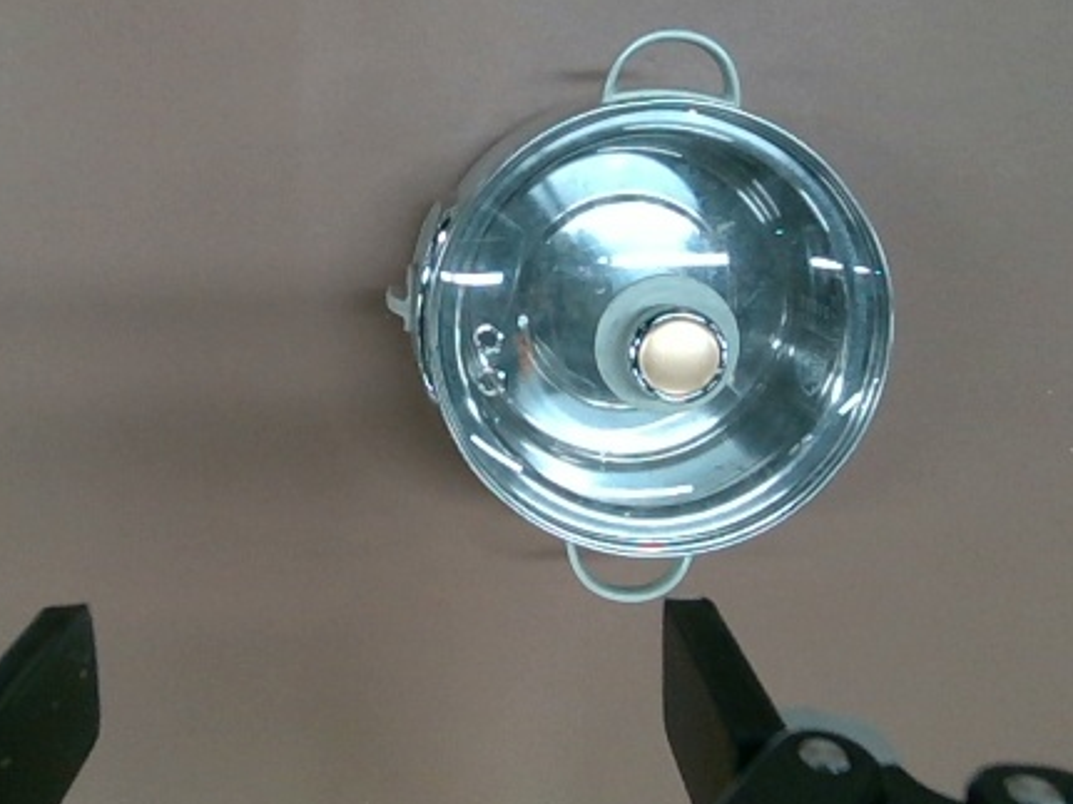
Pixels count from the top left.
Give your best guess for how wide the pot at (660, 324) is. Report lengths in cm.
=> 23.8 cm
